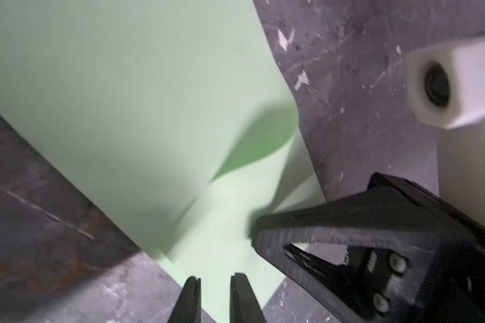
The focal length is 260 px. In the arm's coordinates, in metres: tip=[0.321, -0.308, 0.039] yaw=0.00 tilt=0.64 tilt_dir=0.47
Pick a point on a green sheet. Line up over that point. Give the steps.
Green sheet: pixel (100, 31)
Going straight down, the gripper lands at: (179, 255)
Gap right in the picture ~ -0.027 m
Gap up in the picture ~ 0.086 m
Picture right, in the arm's axes = (cos(yaw), sin(yaw)) = (cos(0.00), sin(0.00)) = (1.000, 0.000)
Picture up, in the arm's axes = (-sin(yaw), cos(yaw)) = (0.000, 1.000)
Move = gap right * picture right + gap up * picture up = -0.027 * (1.000, 0.000) + 0.086 * (0.000, 1.000) = (-0.027, 0.086) m
Target = tip + move = (0.321, -0.308) + (-0.027, 0.086) = (0.294, -0.222) m
Distance to move = sqrt((-0.027)**2 + 0.086**2) = 0.090 m
Lined up to begin with (within 0.02 m)? 0.090 >= 0.02, so no
